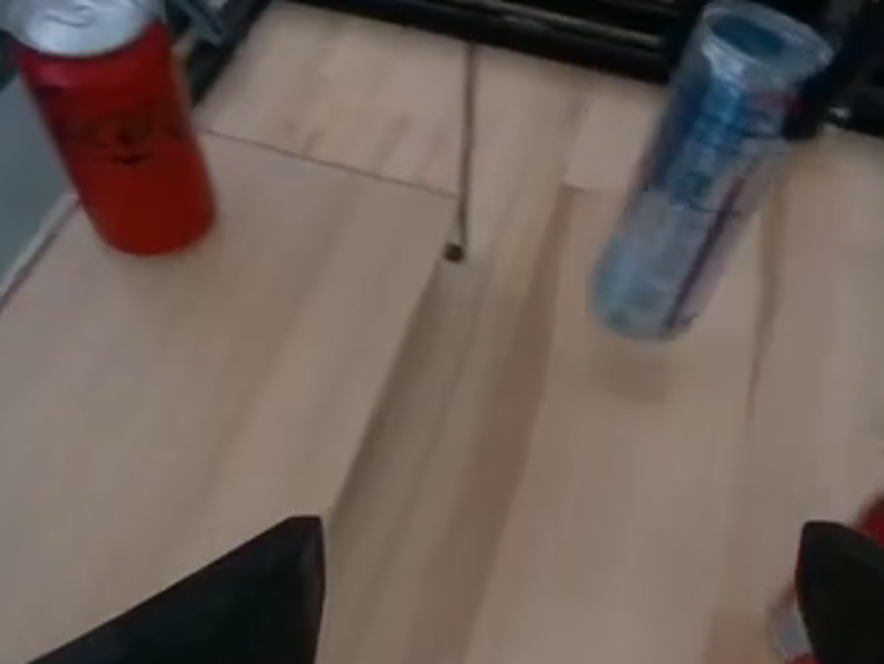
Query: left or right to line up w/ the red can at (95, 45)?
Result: Left, as far as I can tell.
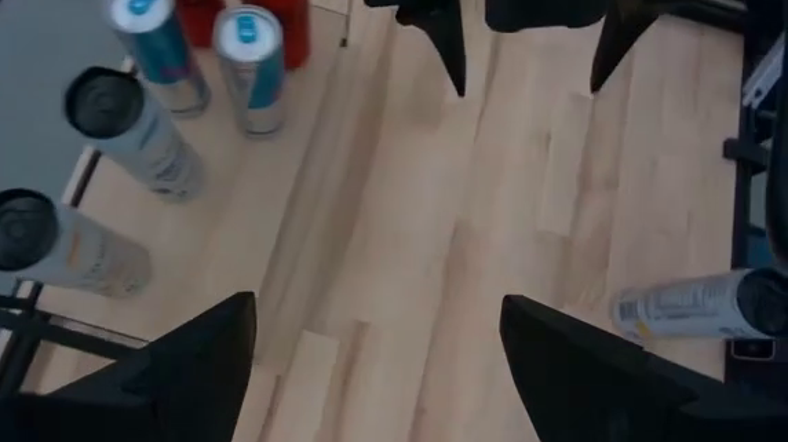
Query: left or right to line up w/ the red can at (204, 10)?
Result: Left, as far as I can tell.
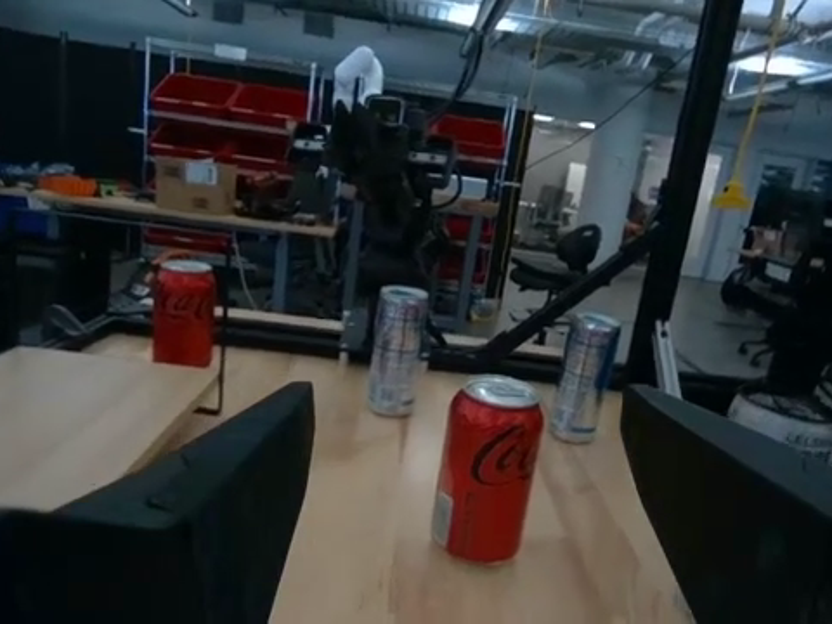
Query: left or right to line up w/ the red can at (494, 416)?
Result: Right, as far as I can tell.
